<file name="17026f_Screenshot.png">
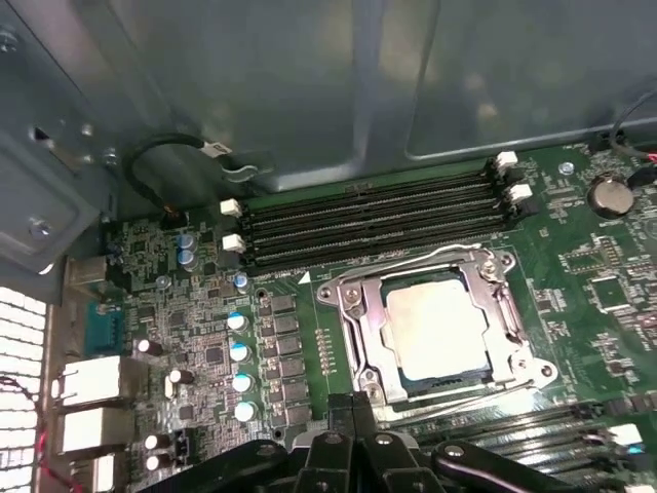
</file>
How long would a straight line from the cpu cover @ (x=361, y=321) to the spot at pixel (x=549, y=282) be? Roughly 98 mm.
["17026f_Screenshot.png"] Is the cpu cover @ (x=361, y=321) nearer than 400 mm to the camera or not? Yes.
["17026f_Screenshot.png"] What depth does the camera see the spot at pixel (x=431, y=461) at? Maybe 108 mm.
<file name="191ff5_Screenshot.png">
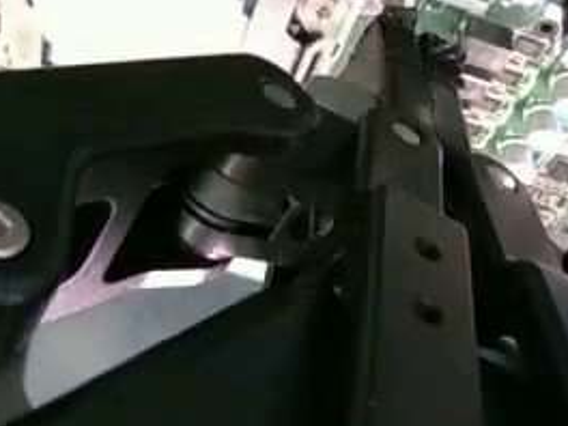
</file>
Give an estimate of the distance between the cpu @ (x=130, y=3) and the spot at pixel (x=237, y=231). Straight line: 85 mm.
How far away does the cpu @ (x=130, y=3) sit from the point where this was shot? About 178 mm.
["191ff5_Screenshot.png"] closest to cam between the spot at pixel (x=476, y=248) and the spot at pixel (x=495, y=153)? That would be the spot at pixel (x=476, y=248).
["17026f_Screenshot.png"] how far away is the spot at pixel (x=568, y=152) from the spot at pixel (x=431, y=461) Close to 202 mm.
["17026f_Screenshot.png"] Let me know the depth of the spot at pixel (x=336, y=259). Roughly 211 mm.
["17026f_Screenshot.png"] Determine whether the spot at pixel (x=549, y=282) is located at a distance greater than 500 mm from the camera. No.
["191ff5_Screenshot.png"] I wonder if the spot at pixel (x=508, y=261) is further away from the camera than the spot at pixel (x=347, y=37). No.
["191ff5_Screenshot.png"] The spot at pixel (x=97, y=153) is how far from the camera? Its depth is about 89 mm.
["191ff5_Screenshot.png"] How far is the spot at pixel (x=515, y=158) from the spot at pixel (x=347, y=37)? They're about 52 mm apart.
